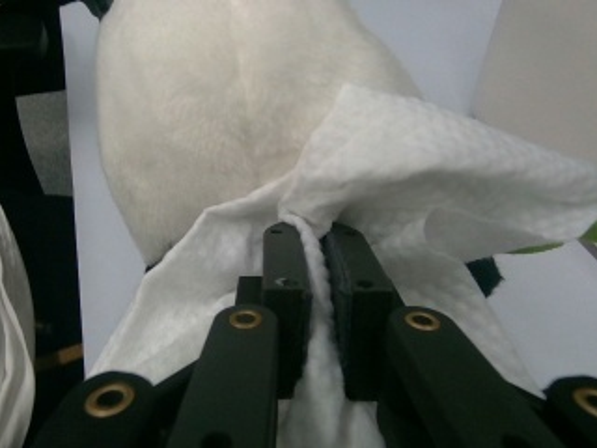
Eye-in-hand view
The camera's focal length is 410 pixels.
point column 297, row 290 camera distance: 75 mm
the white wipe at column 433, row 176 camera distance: 97 mm
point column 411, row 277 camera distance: 113 mm
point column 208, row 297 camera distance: 116 mm
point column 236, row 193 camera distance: 129 mm
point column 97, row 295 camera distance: 253 mm
